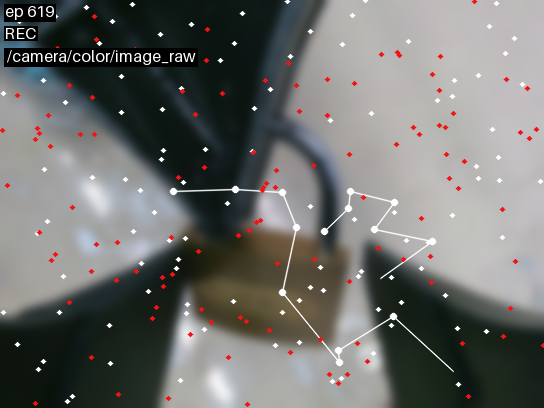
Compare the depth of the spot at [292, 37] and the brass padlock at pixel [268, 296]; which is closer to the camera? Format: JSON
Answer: {"answer": "spot at [292, 37]"}
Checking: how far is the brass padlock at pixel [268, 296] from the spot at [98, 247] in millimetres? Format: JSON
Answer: {"answer_mm": 191}
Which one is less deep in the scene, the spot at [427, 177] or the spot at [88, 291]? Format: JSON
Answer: {"answer": "spot at [88, 291]"}
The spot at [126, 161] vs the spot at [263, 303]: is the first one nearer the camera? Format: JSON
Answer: {"answer": false}
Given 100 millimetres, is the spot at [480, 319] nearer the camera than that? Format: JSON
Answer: {"answer": true}
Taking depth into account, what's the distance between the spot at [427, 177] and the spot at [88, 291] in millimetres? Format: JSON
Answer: {"answer_mm": 287}
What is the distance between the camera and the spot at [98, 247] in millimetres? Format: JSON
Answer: {"answer_mm": 263}
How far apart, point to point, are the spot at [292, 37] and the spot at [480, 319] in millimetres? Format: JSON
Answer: {"answer_mm": 70}
